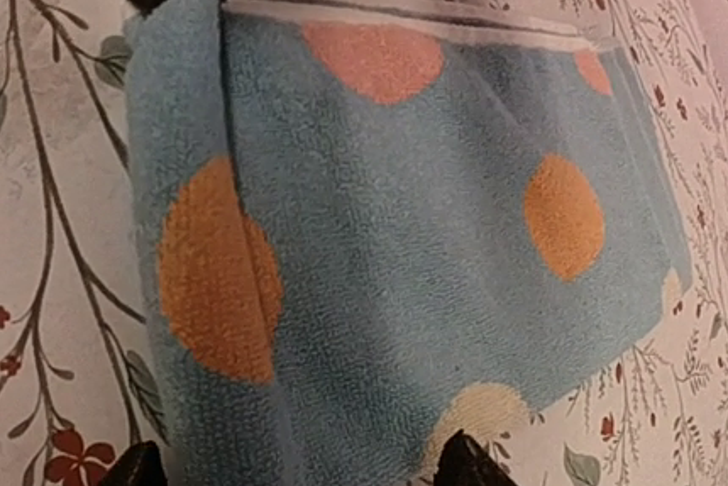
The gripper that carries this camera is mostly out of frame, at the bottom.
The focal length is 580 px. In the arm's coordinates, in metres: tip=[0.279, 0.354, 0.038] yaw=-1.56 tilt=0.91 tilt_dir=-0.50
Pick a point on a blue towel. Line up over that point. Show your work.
Blue towel: at (410, 226)
Spot straight below the gripper: (279, 461)
Gap right in the picture ~ 0.048 m
Gap up in the picture ~ 0.053 m
Picture right, in the arm's axes = (cos(yaw), sin(yaw)) = (cos(-1.56), sin(-1.56)) = (0.011, -1.000)
Picture up, in the arm's axes = (-sin(yaw), cos(yaw)) = (1.000, 0.011)
Move = gap right * picture right + gap up * picture up = 0.048 * (0.011, -1.000) + 0.053 * (1.000, 0.011) = (0.054, -0.047) m
New position = tip + move = (0.279, 0.354) + (0.054, -0.047) = (0.333, 0.307) m
Length of the move = sqrt(0.054**2 + (-0.047)**2) = 0.072 m
Already lined up (within 0.02 m)? 0.072 >= 0.02, so no
